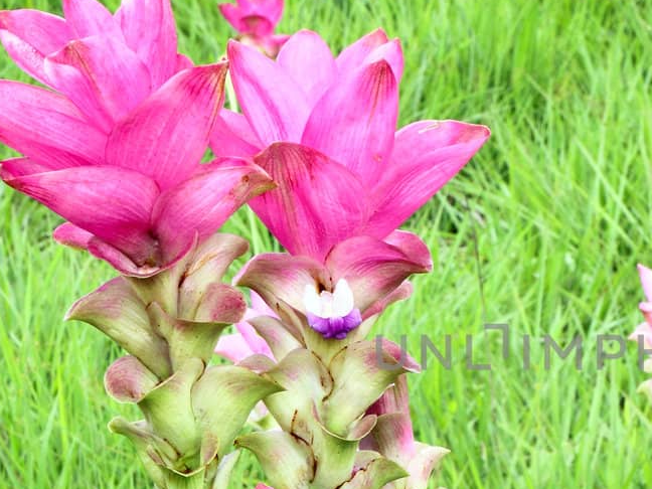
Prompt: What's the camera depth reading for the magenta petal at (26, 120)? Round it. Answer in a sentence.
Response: I'd say 0.57 meters.

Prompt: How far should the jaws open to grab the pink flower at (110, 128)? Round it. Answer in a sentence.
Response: I'd put it at 0.09 meters.

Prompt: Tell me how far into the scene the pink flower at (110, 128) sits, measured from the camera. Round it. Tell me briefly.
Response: Maybe 0.58 meters.

